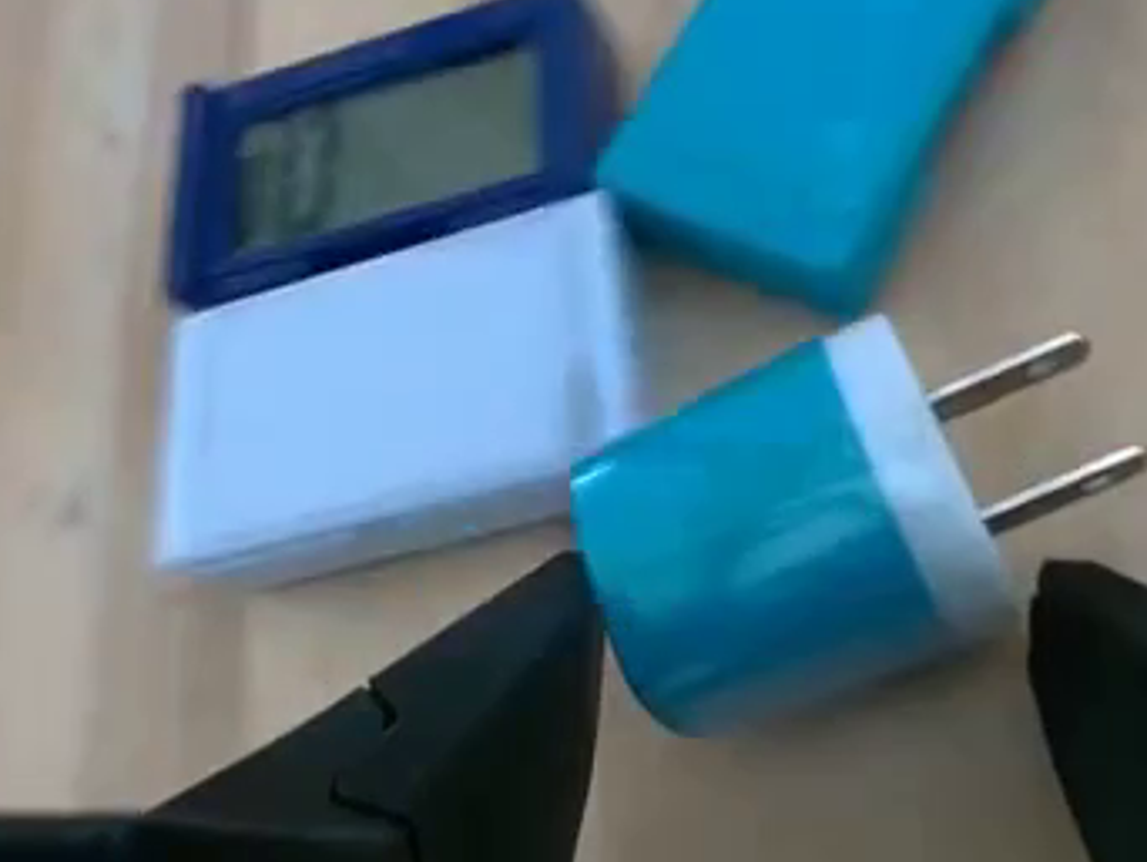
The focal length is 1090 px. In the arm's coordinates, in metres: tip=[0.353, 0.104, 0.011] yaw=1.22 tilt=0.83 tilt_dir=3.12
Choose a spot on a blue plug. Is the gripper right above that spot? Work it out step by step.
Blue plug: pixel (786, 538)
Going straight down, the gripper lands at: (813, 594)
Error right in the image ~ 0.002 m
Error up in the image ~ 0.001 m
Image right, in the arm's axes = (cos(yaw), sin(yaw)) = (cos(1.22), sin(1.22)) = (0.344, 0.939)
Image up, in the arm's axes = (-sin(yaw), cos(yaw)) = (-0.939, 0.344)
Move = error right * image right + error up * image up = 0.002 * (0.344, 0.939) + 0.001 * (-0.939, 0.344) = (0.000, 0.002) m
Goal = tip + move = (0.353, 0.104) + (0.000, 0.002) = (0.353, 0.106) m
Length of the move = sqrt(0.000**2 + 0.002**2) = 0.002 m
Lined up (within 0.02 m)? 0.002 < 0.02, so yes
